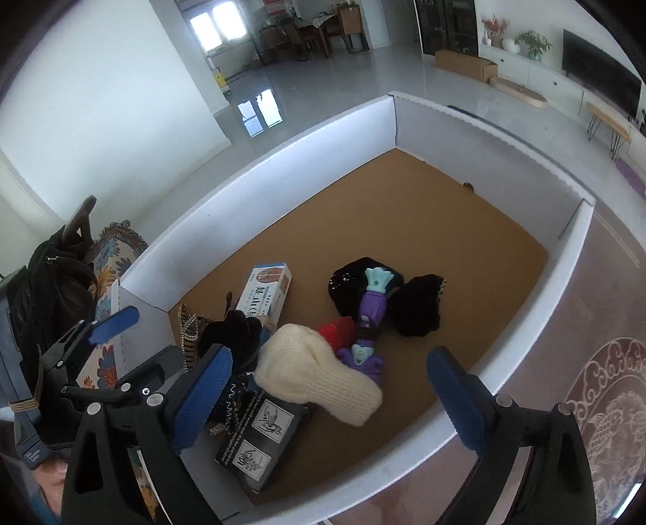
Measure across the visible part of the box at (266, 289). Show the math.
Actual size ≈ 4.0 cm
Edge pixels: (246, 283), (285, 296)
Apparent size = sqrt((285 - 246)^2 + (296 - 283)^2) = 41 px
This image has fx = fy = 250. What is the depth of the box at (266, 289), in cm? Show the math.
Depth = focal length * actual size / apparent size = 250 * 4.0 / 41 = 24.4 cm
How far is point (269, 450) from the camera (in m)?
0.153
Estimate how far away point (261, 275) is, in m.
0.231
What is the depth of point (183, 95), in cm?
109.1
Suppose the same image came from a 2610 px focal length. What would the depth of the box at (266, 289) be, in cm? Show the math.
Depth = focal length * actual size / apparent size = 2610 * 4.0 / 41 = 254.6 cm
